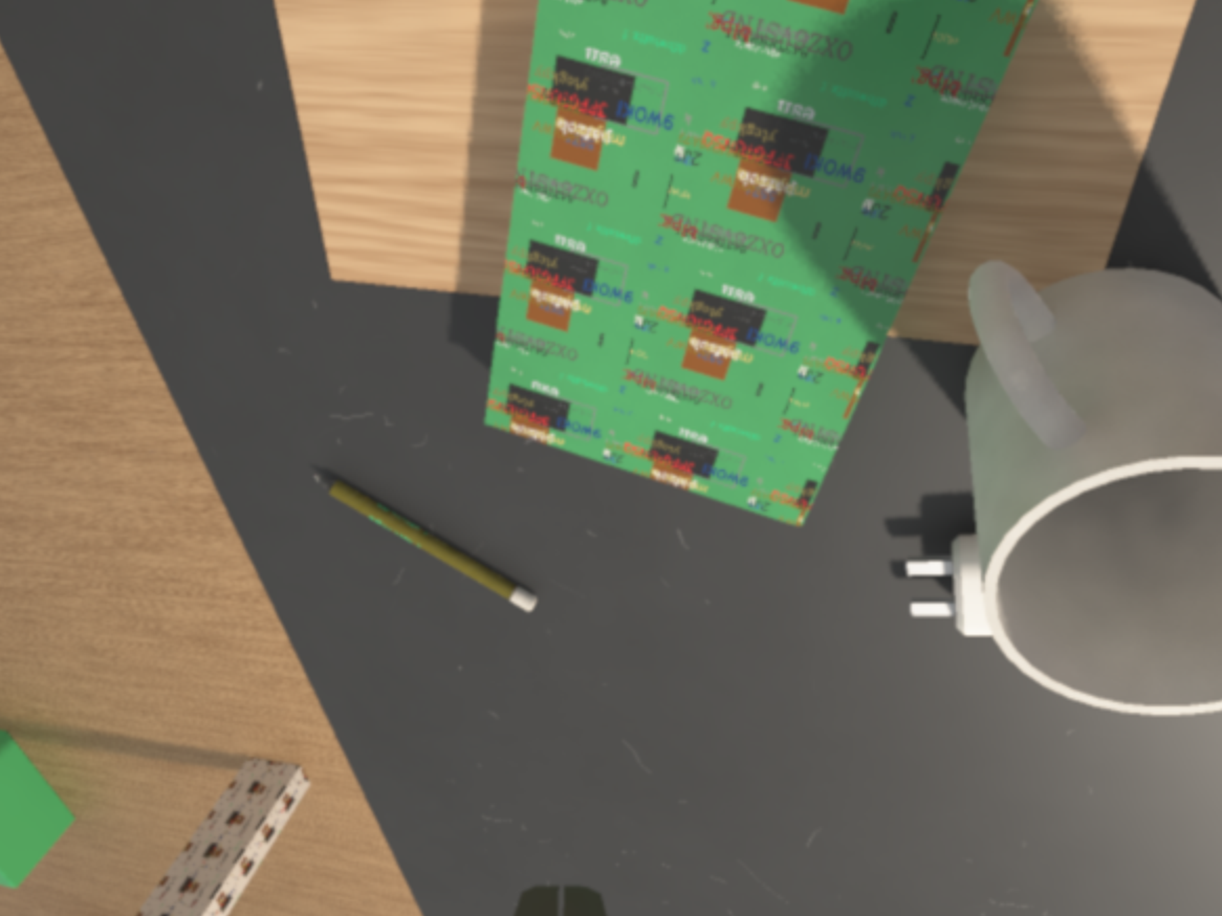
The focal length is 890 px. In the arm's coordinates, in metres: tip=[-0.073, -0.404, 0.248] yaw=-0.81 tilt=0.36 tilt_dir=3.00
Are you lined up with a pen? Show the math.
Pen: at (428, 543)
Going straight down, the gripper lands at: (763, 285)
Offset right in the picture ≈ -0.143 m
Offset up in the picture ≈ -0.166 m
Picture right, in the arm's axes = (cos(yaw), sin(yaw)) = (cos(-0.81), sin(-0.81)) = (0.689, -0.724)
Picture up, in the arm's axes = (-sin(yaw), cos(yaw)) = (0.724, 0.689)
Move = offset right × picture right + offset up × picture up = -0.143 × (0.689, -0.724) + (-0.166) × (0.724, 0.689) = (-0.219, -0.011) m
New position = tip + move = (-0.073, -0.404) + (-0.219, -0.011) = (-0.292, -0.415) m
Distance to move = √((-0.219)² + (-0.011)²) = 0.219 m
Lined up (within 0.02 m)? 0.219 ≥ 0.02, so no
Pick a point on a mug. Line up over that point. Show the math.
Mug: at (1130, 548)
Going straight down, the gripper lands at: (763, 285)
Offset right in the picture ≈ 0.132 m
Offset up in the picture ≈ -0.065 m
Picture right, in the arm's axes = (cos(yaw), sin(yaw)) = (cos(-0.81), sin(-0.81)) = (0.689, -0.724)
Picture up, in the arm's axes = (-sin(yaw), cos(yaw)) = (0.724, 0.689)
Move = offset right × picture right + offset up × picture up = 0.132 × (0.689, -0.724) + (-0.065) × (0.724, 0.689) = (0.044, -0.140) m
New position = tip + move = (-0.073, -0.404) + (0.044, -0.140) = (-0.029, -0.544) m
Distance to move = √(0.044² + (-0.140)²) = 0.147 m
Lined up before moving (within 0.02 m)? 0.147 ≥ 0.02, so no
